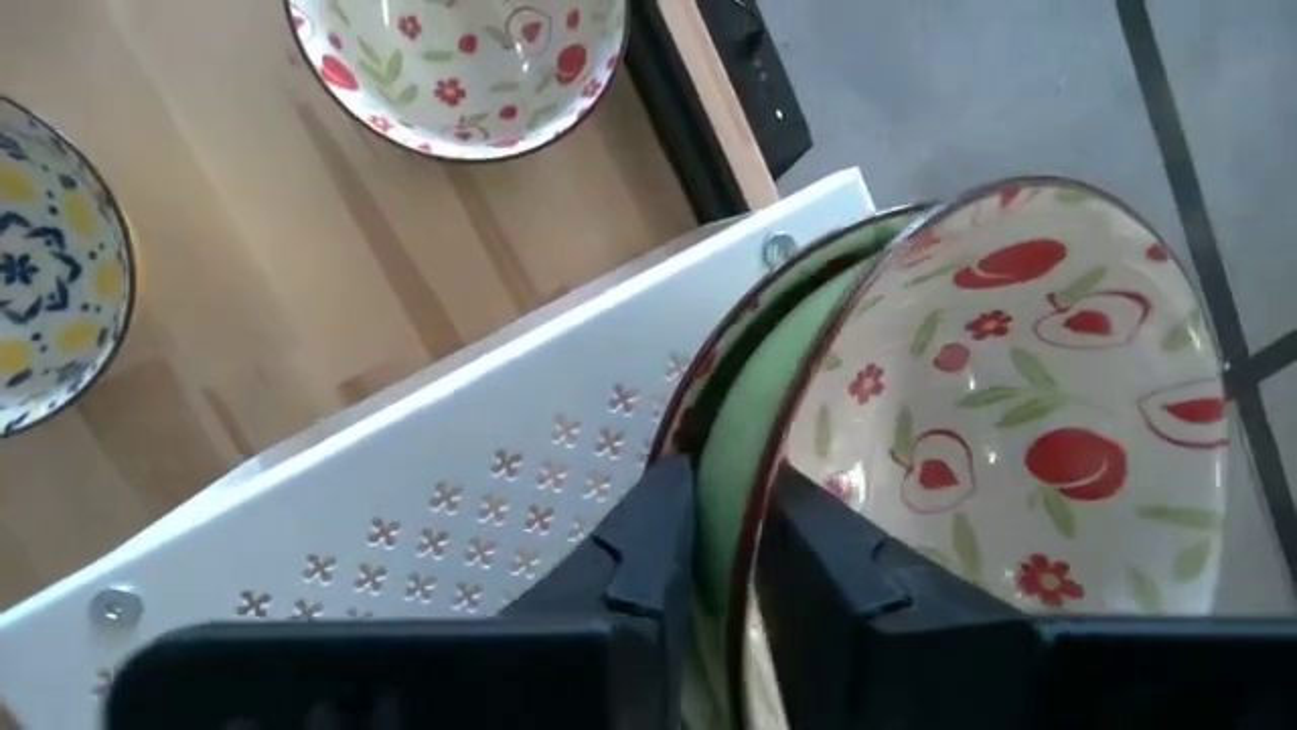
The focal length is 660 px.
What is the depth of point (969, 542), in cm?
14.8
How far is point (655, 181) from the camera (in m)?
0.314
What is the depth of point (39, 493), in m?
0.267
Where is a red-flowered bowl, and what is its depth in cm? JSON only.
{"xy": [471, 78], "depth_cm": 28.2}
